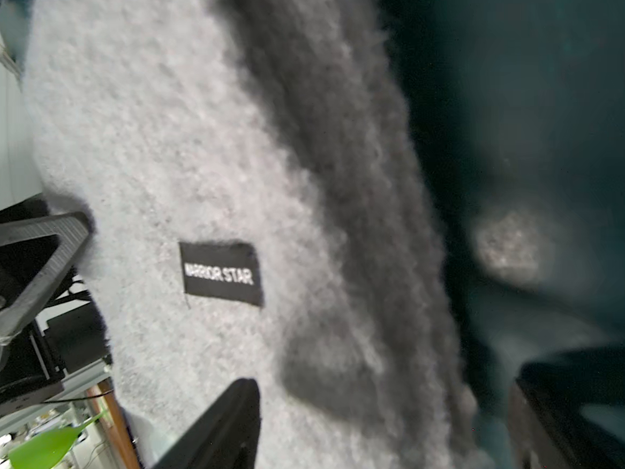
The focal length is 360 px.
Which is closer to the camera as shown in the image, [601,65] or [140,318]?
[601,65]

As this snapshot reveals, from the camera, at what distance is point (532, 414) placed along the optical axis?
0.08 m

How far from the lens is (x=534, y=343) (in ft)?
0.26

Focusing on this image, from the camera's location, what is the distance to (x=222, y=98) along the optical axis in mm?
72

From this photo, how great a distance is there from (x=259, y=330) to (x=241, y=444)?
3.2cm

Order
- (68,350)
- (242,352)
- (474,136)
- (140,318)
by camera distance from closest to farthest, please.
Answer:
(474,136) < (242,352) < (140,318) < (68,350)

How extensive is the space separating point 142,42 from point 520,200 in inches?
3.36

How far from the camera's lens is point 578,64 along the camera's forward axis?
5.4 centimetres

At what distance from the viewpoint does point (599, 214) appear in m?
0.06

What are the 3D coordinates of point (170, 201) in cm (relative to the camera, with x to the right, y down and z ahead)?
(-4.3, -1.0, 12.1)

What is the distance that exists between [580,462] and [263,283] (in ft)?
0.27

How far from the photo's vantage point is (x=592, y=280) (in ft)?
0.21

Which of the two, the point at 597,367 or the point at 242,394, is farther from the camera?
the point at 242,394

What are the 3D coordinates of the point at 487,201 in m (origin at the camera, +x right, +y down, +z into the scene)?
(0.039, -0.007, 0.076)

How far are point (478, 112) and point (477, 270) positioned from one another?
0.04m

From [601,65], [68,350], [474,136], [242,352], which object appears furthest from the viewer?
[68,350]

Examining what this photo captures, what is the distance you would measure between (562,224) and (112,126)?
0.429ft

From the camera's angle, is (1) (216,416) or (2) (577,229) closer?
(2) (577,229)

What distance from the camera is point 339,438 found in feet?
0.34

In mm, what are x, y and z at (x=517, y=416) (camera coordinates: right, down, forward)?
(52, 42, 87)

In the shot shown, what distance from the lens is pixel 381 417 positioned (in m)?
0.09

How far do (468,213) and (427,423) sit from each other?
5.1 cm

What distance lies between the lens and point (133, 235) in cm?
16.5
